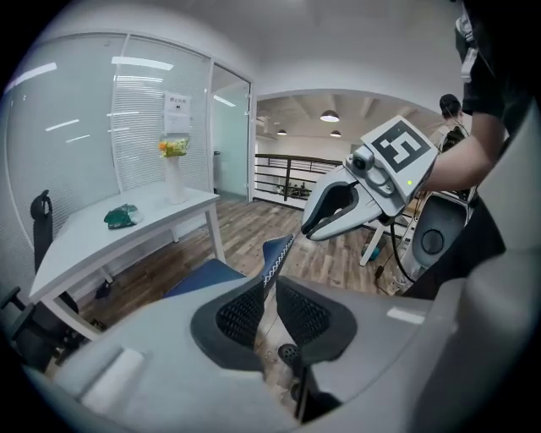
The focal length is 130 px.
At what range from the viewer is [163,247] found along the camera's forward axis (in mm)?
1290

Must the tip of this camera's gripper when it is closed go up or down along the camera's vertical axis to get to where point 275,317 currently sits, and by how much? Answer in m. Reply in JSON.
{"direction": "down", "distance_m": 0.695}

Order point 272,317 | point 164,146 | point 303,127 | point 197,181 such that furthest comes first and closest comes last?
point 303,127
point 197,181
point 272,317
point 164,146

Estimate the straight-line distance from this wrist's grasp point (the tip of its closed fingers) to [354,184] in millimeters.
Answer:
158

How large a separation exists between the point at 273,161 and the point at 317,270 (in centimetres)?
241.7

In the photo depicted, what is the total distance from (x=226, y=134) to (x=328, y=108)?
2974 millimetres

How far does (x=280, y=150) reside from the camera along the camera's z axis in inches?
159.13

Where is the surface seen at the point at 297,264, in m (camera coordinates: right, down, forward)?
(0.281, 0.506, 1.244)

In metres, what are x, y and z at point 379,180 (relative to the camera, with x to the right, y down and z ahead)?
(0.136, -0.043, 0.126)

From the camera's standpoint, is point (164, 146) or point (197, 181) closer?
point (164, 146)

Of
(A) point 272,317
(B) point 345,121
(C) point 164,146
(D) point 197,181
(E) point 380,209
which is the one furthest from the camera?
(B) point 345,121

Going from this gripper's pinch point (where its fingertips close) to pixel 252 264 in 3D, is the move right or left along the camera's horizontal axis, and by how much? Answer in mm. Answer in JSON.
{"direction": "left", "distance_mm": 183}

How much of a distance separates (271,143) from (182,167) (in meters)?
3.482

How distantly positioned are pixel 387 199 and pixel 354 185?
0.165 feet

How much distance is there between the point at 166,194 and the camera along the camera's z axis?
73.3cm

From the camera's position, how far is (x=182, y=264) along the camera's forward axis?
1.126 meters

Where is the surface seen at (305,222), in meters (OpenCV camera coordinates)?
(0.052, 0.011, 0.179)

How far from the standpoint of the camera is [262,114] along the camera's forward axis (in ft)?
11.769

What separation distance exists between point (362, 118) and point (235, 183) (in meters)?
3.947

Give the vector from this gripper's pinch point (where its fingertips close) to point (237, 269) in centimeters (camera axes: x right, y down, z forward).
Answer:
(-32.5, 47.5, 105.2)

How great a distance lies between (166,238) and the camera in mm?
1318

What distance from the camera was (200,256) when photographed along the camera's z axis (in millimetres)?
1263

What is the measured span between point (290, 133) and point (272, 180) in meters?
2.029

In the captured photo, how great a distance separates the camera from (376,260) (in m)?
1.260

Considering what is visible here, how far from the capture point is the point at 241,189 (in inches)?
109.66

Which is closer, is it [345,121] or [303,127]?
[345,121]

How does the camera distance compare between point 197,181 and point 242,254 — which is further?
point 197,181
